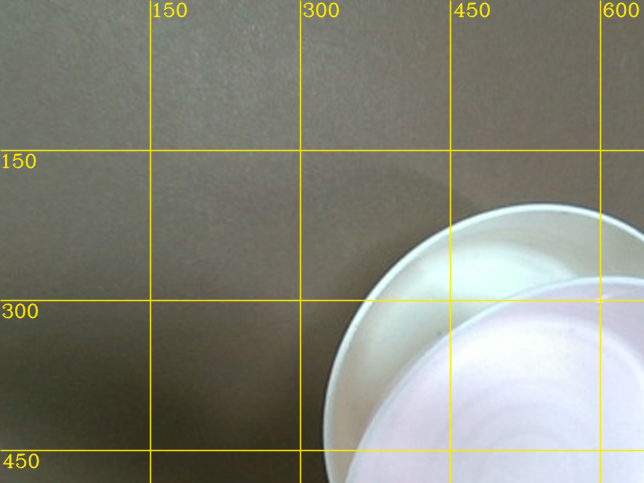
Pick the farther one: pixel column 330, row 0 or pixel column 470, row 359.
Pixel column 330, row 0
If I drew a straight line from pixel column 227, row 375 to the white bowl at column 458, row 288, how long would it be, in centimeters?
Roughly 7.6 cm
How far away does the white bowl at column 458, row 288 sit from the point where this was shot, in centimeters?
Roughly 23.1 cm
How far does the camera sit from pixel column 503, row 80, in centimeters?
Roughly 24.0 cm
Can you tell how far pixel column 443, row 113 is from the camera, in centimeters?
Roughly 23.8 cm
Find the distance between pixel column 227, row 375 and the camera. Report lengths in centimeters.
Roughly 23.4 cm
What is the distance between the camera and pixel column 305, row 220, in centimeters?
Roughly 23.4 cm
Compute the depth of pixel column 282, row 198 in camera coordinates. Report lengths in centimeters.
Roughly 23.3 cm
